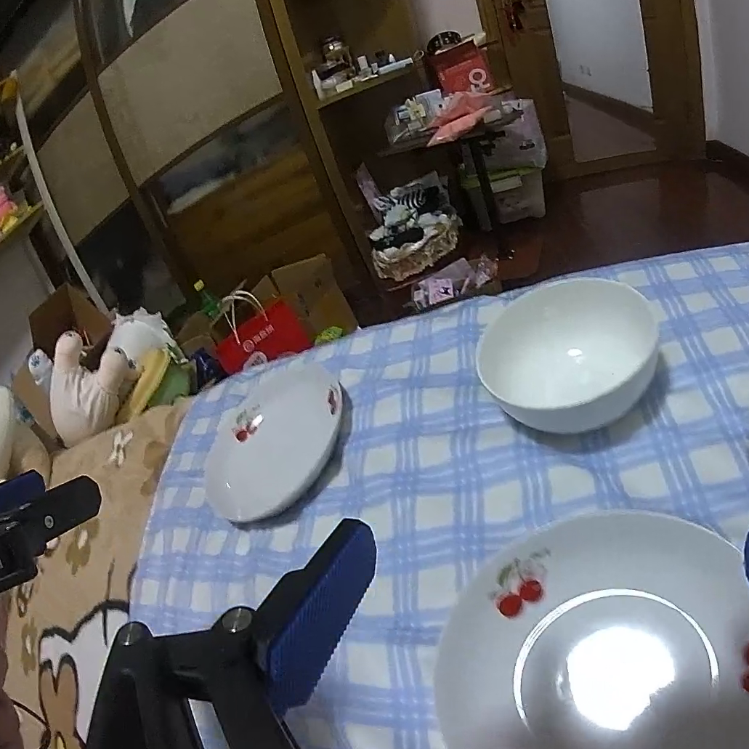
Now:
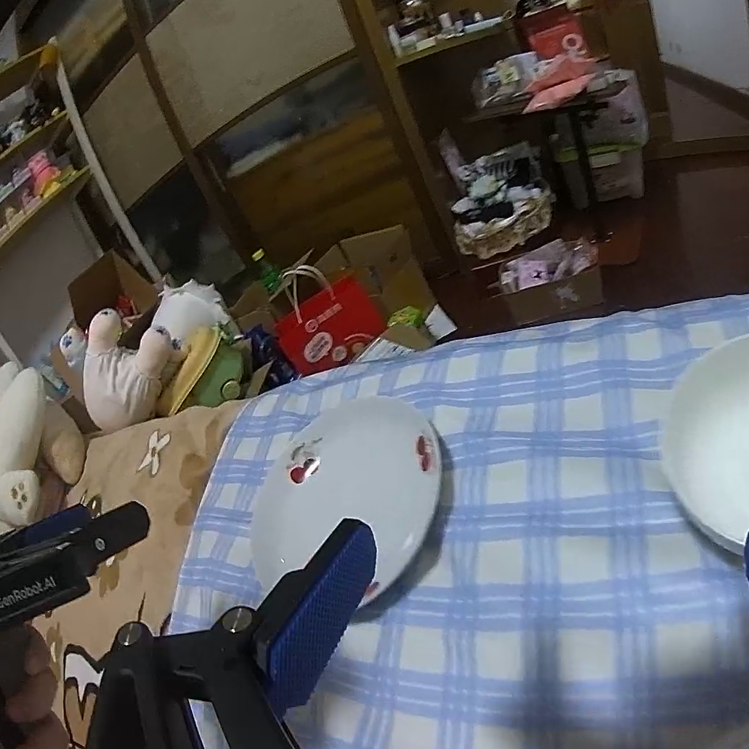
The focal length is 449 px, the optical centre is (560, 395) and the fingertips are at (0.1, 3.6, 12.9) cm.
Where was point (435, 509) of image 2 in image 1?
[336, 435]
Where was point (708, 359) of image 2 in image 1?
[517, 305]
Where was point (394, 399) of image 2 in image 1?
[313, 367]
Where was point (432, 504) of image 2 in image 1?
[334, 432]
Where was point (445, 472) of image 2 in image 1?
[345, 411]
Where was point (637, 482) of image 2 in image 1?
[474, 398]
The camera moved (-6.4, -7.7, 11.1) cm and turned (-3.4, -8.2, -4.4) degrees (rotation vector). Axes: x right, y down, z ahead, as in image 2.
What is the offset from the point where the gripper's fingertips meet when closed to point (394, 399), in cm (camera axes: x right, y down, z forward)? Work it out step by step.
Match in image 1: (313, 367)
Lens distortion: too large to triangulate
Depth ≈ 35.4 cm
Right of the camera ≈ -13.8 cm
Down from the camera ≈ 0.3 cm
From the fingertips = (right, down, depth) - fingertips = (-13.8, 0.3, 35.4) - (0.1, 3.6, 12.9) = (-13.9, -3.3, 22.5) cm
Between the fingers? no
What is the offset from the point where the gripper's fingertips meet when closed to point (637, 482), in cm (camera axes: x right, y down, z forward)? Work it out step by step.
Match in image 1: (474, 398)
Lens distortion: small
Without the rotation = (474, 398) rotated by (3.4, 8.2, 4.4) degrees = (540, 367)
Shift in y = 367 - 482 = -115 px
Pixels from centre = 367 - 395 = -28 px
Depth = (focal length · move down - pixels from centre · move ahead) / shift = (449 · (-7.7) - (-28) · 11.1) / (-115) = (-3457.3 - (-310.8)) / (-115) = -3146.5 / (-115) = 27.4 cm
Right of the camera ≈ 4.8 cm
Down from the camera ≈ 5.5 cm
From the fingertips = (right, down, depth) - fingertips = (4.8, 5.5, 27.4) - (0.1, 3.6, 12.9) = (4.7, 1.9, 14.5) cm
Between the fingers? no
